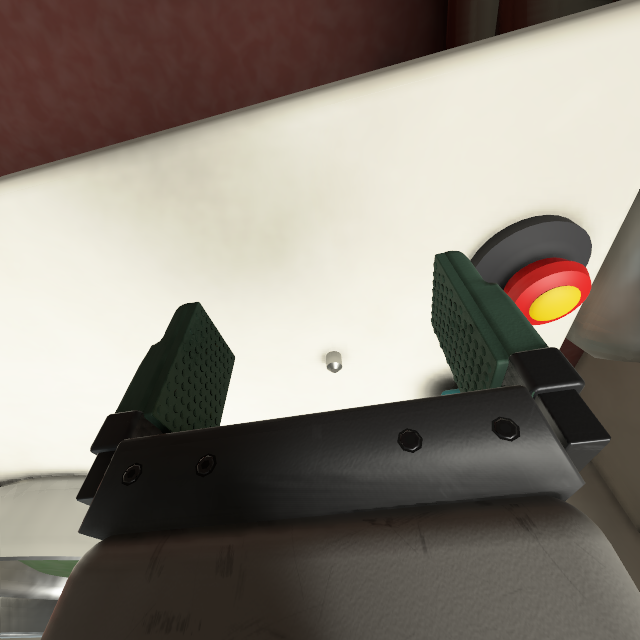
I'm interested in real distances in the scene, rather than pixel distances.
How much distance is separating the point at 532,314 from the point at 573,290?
0.123ft

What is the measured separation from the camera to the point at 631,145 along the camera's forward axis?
0.825ft

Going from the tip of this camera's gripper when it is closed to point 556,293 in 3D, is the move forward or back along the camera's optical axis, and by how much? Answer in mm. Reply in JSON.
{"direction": "forward", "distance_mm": 143}

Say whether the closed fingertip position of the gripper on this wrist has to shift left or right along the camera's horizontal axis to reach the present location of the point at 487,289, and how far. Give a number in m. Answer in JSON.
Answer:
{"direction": "right", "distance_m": 0.051}

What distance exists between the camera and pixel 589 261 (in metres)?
0.33

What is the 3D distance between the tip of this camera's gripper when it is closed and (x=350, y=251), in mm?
198

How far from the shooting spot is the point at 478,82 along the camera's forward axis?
0.22m

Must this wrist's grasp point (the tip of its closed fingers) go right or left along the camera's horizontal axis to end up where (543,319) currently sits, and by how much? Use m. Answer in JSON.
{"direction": "right", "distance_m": 0.221}

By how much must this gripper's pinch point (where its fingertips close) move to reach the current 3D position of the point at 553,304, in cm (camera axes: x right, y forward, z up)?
(21.8, 15.0, 1.1)

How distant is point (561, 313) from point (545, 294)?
0.03 m

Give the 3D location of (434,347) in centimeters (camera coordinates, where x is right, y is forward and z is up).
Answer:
(16.1, 42.3, -3.9)

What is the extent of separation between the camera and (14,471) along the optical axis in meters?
0.69

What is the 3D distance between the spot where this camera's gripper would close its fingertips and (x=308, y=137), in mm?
182

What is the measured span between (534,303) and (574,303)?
0.118ft

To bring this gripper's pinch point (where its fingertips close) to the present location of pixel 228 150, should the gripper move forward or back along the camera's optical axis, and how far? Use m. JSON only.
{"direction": "forward", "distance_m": 0.116}

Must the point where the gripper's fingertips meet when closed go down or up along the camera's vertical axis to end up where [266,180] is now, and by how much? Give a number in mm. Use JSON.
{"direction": "up", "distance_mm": 119}

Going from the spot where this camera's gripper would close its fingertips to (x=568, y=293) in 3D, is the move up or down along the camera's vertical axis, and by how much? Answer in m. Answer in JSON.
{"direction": "up", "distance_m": 0.021}

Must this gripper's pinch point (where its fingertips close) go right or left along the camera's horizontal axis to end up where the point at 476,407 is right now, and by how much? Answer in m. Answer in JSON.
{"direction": "right", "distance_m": 0.031}

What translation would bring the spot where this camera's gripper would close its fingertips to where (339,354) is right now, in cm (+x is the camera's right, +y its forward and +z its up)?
(2.7, 29.1, -5.2)

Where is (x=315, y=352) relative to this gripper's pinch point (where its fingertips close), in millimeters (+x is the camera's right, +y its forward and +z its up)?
(-7, 293, -49)
